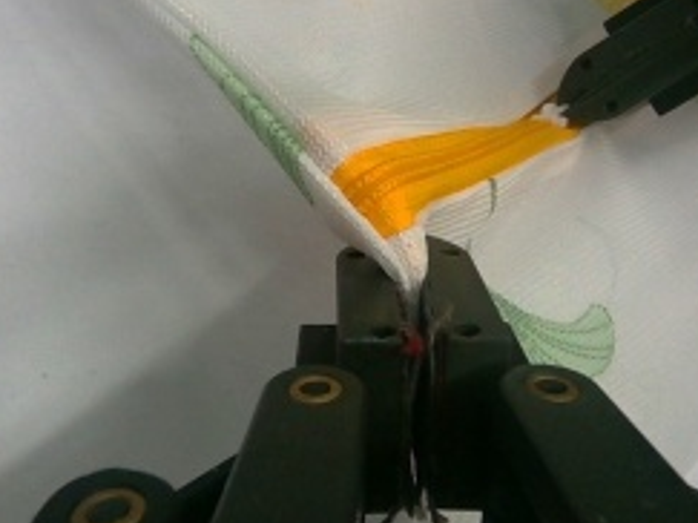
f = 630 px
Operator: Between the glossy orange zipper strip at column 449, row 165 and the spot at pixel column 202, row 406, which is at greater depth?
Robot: glossy orange zipper strip at column 449, row 165
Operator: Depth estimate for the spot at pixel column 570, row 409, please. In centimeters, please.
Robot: 6.7
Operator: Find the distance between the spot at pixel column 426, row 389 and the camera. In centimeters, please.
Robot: 8.3
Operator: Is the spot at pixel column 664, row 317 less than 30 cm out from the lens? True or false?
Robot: true
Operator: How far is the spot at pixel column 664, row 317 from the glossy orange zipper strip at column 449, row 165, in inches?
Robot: 2.9
